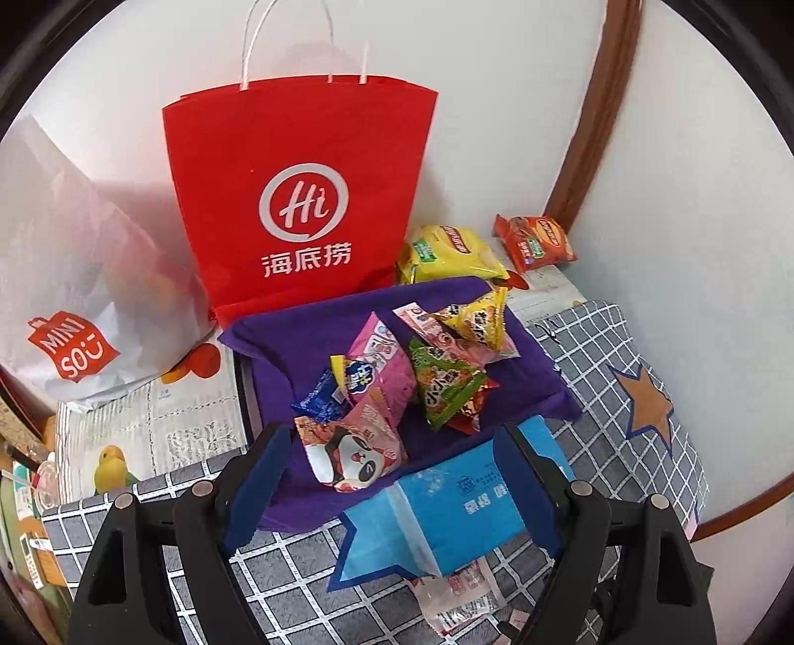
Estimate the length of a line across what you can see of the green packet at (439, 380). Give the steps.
Actual span: about 7.4 cm
Edges: (409, 350), (464, 405)
Span in the image = sqrt((464 - 409)^2 + (405 - 350)^2) = 78 px
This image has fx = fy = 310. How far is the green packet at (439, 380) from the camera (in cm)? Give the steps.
Depth = focal length * actual span / span in the image = 310 * 7.4 / 78 = 29.4 cm
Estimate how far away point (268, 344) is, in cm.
32.3
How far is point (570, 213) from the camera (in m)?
0.576
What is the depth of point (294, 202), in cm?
24.6
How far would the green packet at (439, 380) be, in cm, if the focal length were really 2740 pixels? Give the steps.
Depth = focal length * actual span / span in the image = 2740 * 7.4 / 78 = 259.9 cm
